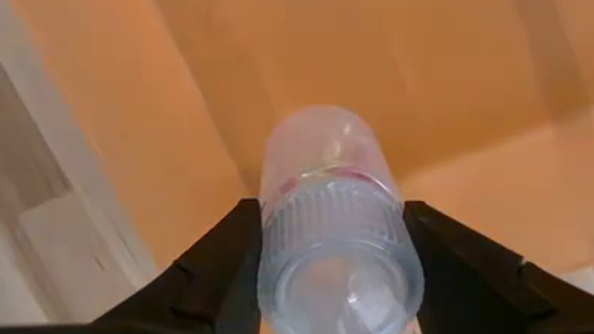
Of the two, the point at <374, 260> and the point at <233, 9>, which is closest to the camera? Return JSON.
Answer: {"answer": "point at <374, 260>"}
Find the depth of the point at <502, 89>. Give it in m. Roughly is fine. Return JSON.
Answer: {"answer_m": 0.17}
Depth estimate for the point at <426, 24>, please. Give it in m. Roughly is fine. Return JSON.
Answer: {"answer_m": 0.17}
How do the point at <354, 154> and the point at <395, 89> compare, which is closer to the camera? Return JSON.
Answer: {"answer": "point at <354, 154>"}
